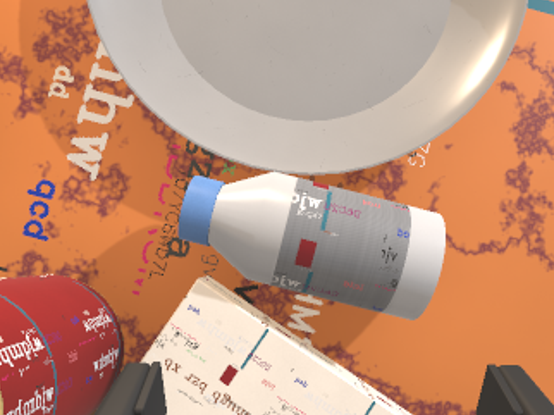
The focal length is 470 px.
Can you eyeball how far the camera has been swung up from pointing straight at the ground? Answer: 6°
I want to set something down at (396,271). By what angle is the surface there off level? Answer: 14°
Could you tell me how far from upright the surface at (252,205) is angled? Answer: 57°
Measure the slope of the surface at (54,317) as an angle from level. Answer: 90°
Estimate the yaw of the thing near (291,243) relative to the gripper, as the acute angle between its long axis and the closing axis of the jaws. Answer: 14°
